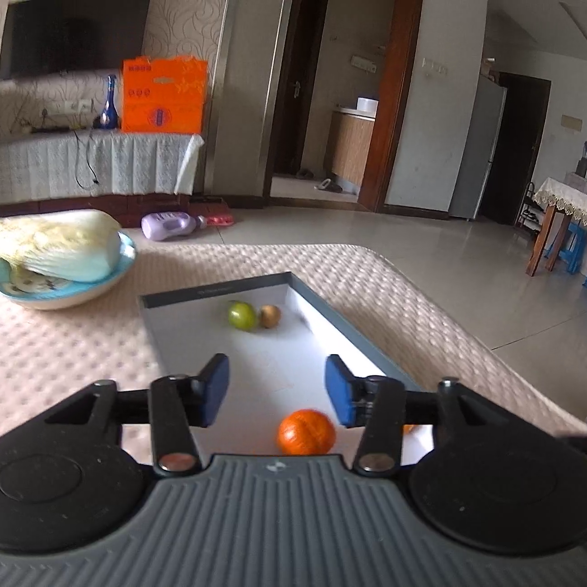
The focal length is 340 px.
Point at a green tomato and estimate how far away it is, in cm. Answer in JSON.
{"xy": [242, 314], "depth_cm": 33.4}
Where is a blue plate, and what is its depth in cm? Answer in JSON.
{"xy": [29, 286], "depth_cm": 34.2}
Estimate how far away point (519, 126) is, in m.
3.001
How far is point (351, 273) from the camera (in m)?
0.500
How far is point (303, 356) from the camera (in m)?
0.324
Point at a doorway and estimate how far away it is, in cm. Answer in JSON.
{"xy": [528, 94], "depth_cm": 280.3}
